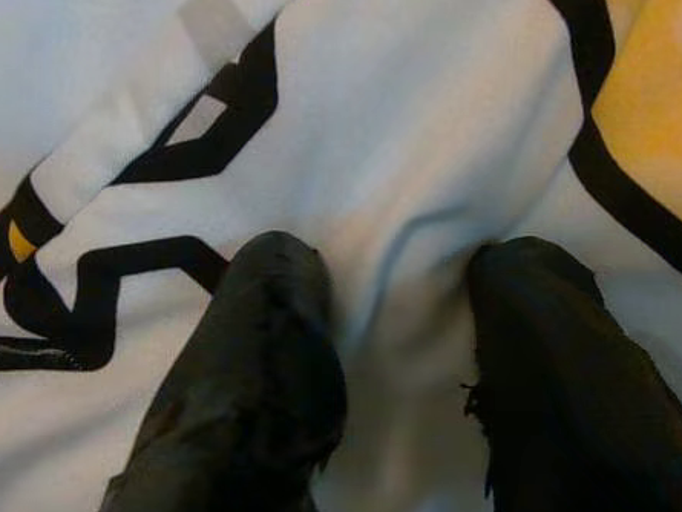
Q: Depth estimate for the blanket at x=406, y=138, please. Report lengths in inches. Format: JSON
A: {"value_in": 3.6}
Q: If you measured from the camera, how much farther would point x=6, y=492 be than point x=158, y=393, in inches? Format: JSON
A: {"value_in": 1.5}
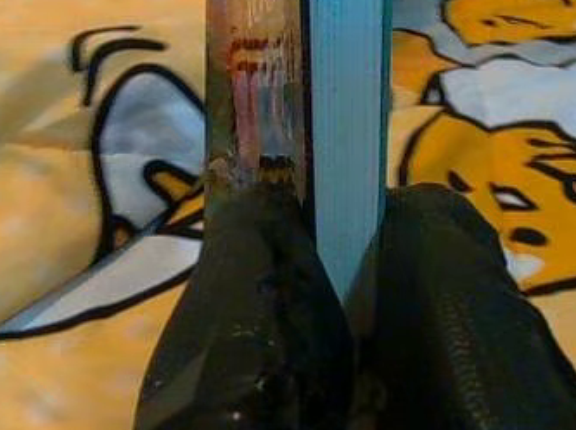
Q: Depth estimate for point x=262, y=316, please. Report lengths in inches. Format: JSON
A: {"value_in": 2.6}
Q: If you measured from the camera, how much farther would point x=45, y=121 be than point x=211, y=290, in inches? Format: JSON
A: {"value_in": 9.5}
